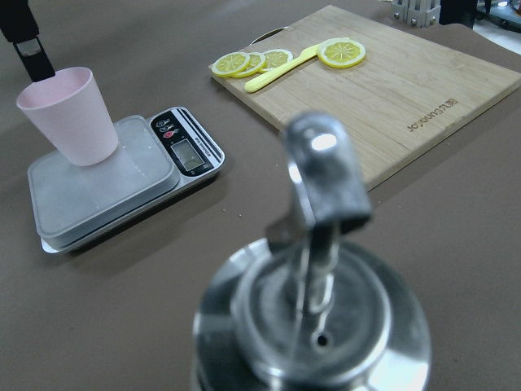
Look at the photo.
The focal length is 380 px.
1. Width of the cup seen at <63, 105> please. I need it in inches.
2.6 in.
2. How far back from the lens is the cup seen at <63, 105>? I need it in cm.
34.8 cm.
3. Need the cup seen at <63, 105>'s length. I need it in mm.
100 mm.
